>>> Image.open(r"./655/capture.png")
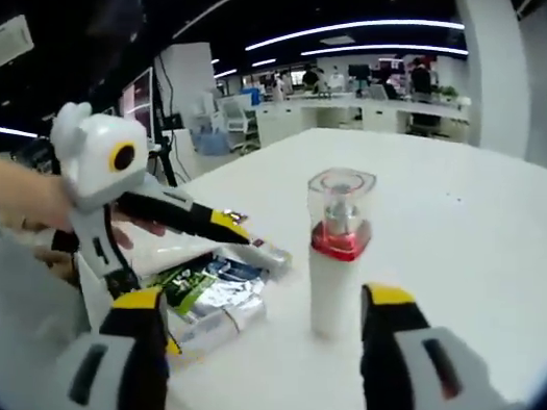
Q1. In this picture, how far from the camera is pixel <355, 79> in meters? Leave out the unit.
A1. 4.28

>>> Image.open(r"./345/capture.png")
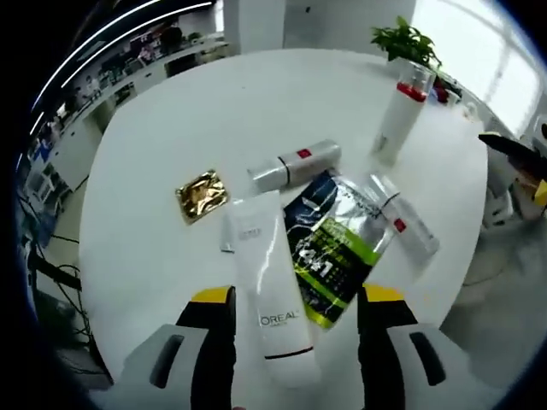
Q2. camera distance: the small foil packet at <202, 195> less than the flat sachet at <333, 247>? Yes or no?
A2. No.

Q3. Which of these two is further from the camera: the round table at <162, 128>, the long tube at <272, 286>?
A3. round table

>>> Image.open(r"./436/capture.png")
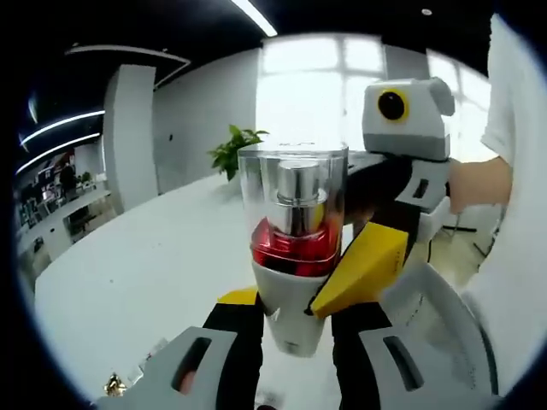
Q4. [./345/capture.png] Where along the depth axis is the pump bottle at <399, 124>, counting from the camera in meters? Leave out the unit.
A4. 0.19

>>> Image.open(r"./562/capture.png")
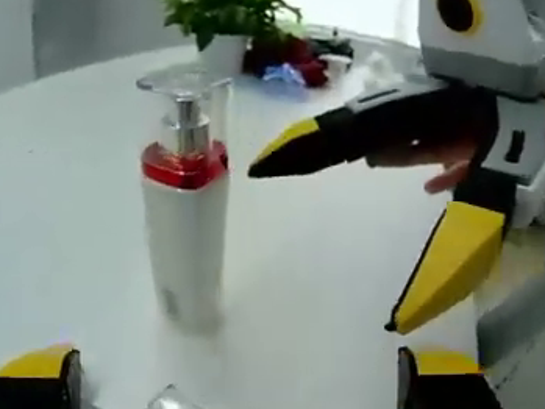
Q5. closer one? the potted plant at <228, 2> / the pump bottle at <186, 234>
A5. pump bottle

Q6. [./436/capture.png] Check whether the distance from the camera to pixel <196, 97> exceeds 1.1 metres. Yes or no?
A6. Yes.

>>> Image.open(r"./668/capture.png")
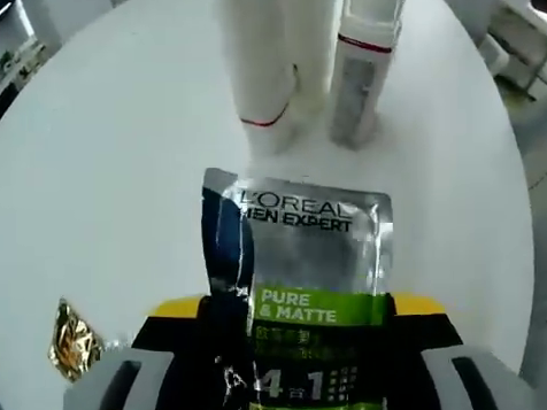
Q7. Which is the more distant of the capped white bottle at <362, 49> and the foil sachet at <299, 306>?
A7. foil sachet

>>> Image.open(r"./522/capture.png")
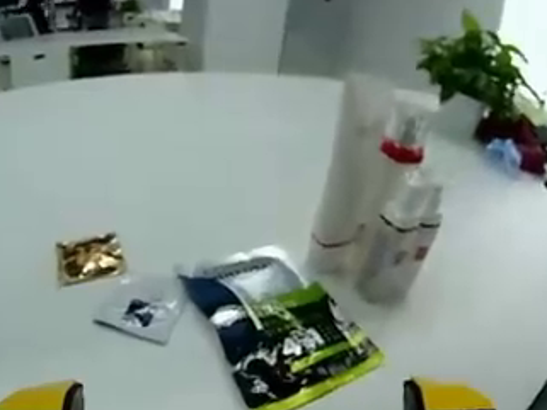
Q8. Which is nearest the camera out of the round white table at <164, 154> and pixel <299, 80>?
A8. round white table at <164, 154>

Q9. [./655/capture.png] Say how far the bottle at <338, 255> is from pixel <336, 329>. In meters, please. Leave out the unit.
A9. 0.10

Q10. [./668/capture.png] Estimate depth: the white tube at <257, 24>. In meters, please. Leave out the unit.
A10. 0.08

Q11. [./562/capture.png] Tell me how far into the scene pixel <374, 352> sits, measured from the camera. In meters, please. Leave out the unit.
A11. 0.22

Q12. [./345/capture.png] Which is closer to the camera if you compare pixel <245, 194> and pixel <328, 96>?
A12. pixel <245, 194>

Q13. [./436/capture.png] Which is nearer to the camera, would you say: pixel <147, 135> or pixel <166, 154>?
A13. pixel <147, 135>

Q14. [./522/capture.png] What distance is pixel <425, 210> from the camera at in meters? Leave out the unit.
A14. 0.28

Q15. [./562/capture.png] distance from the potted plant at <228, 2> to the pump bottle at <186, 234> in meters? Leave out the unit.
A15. 0.87

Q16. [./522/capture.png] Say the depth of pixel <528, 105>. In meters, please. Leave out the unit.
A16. 1.05

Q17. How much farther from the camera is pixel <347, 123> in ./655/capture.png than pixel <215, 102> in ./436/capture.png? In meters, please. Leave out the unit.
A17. 2.01

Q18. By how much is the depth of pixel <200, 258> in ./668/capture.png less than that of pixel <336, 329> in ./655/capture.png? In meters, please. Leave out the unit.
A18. 0.05

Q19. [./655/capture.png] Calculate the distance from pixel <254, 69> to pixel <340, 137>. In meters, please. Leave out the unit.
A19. 5.26

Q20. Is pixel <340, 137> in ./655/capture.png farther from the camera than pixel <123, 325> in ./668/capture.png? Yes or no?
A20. Yes.

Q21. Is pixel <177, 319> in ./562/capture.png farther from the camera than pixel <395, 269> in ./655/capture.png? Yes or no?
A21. No.

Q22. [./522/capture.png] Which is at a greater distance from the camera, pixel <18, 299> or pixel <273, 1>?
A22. pixel <273, 1>

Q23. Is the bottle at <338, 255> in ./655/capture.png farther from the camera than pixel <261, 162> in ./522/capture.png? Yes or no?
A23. No.

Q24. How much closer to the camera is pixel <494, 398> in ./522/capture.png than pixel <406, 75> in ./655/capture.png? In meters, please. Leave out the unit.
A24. 3.04

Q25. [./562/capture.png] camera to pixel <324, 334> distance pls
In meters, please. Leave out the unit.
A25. 0.23

